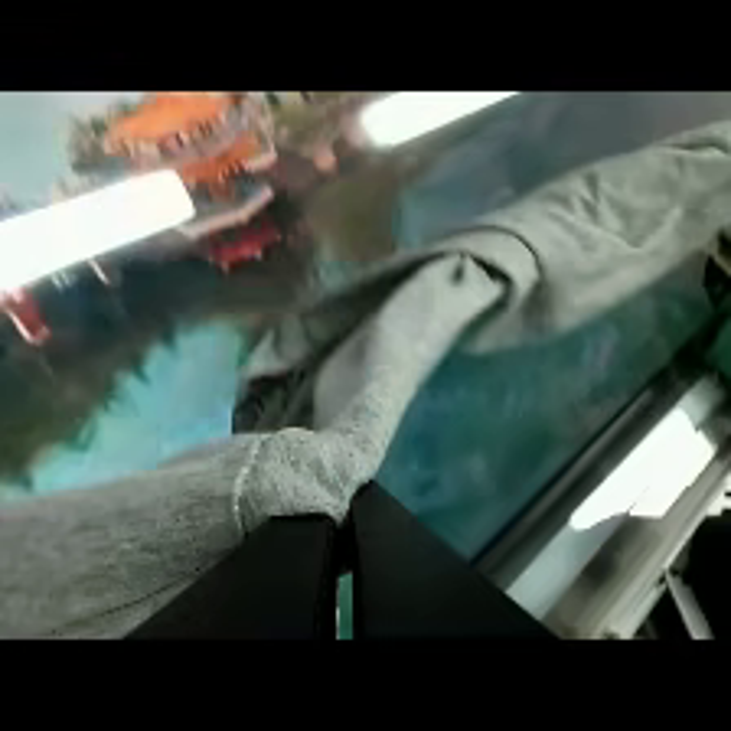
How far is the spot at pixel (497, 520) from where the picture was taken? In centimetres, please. approx. 63.8 centimetres
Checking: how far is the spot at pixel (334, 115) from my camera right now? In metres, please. approx. 0.594 metres
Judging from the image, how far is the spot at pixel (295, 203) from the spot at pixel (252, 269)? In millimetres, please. approx. 65 millimetres
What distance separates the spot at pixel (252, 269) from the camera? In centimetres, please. approx. 52.9 centimetres
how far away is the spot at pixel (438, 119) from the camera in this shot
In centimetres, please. approx. 65.7 centimetres
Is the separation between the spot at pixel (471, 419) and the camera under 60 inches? yes
